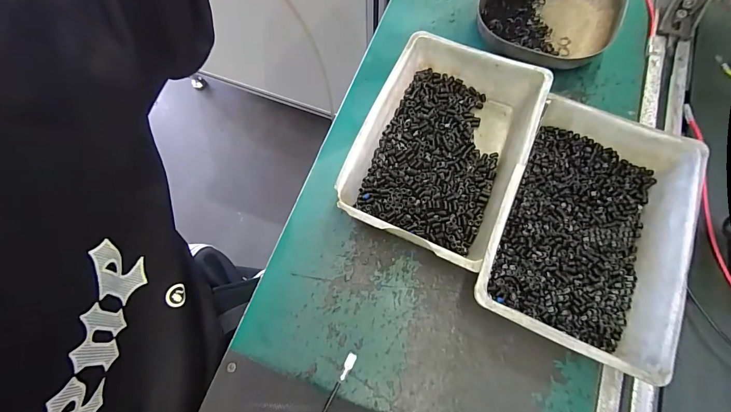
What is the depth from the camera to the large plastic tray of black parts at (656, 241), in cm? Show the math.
Edge pixels: (644, 126), (573, 351)
Actual size parallel to the image plane ≈ 20.2 cm
Size in pixels = √((644 − 573)² + (351 − 126)²) = 236 px
Focal length ≈ 350 px
Distance from the camera = focal length × actual size / size in pixels = 350 × 20.2 / 236 = 30.0 cm
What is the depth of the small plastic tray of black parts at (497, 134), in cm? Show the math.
Edge pixels: (481, 50), (402, 238)
Actual size parallel to the image plane ≈ 19.3 cm
Size in pixels = √((481 − 402)² + (238 − 50)²) = 204 px
Distance from the camera = focal length × actual size / size in pixels = 350 × 19.3 / 204 = 33.1 cm
